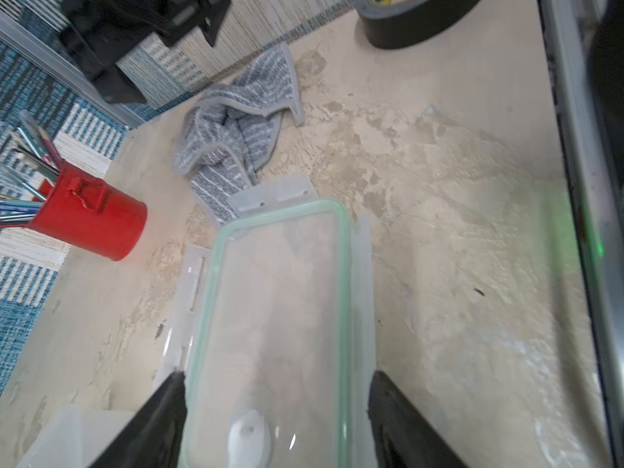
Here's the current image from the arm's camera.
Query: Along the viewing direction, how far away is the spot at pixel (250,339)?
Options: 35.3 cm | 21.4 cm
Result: 21.4 cm
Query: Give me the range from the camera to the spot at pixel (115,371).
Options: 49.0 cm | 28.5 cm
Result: 28.5 cm
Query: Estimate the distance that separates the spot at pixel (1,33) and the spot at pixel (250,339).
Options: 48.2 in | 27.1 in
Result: 27.1 in
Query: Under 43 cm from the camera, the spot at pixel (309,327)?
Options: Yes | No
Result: Yes
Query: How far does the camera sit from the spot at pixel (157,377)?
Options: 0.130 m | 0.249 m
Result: 0.249 m
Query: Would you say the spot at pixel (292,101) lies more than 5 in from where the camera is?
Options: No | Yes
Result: Yes
